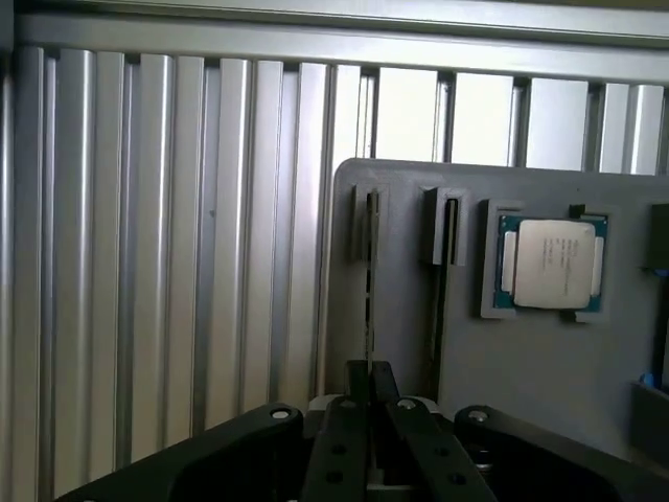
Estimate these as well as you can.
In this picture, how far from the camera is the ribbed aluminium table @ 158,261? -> 21.1 cm
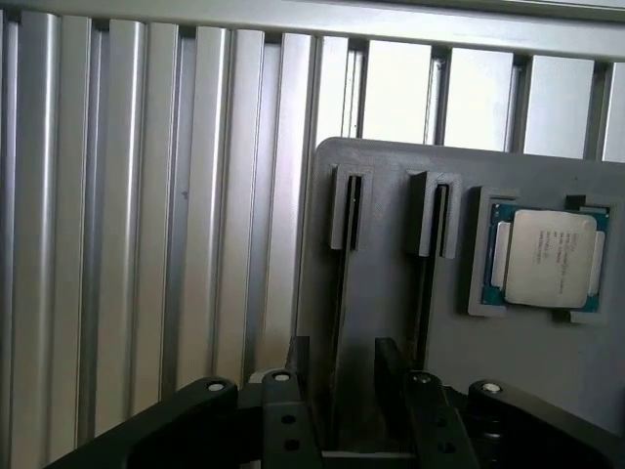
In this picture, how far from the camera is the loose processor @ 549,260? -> 16.7 cm
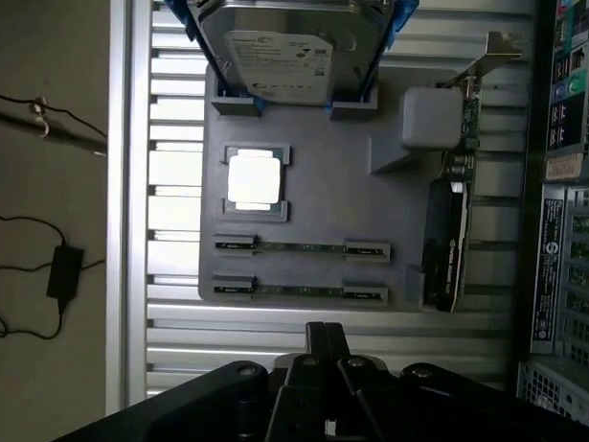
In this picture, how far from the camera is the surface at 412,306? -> 32.4 cm
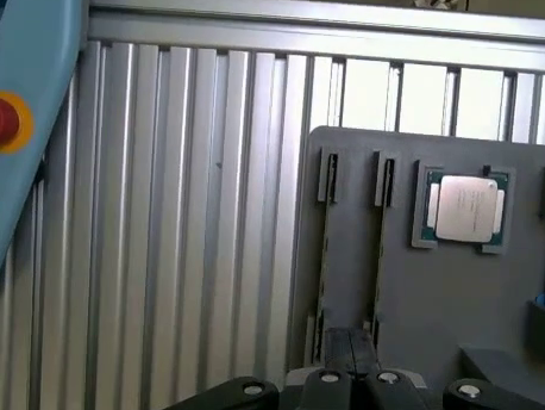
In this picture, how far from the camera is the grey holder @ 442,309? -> 31.4 cm
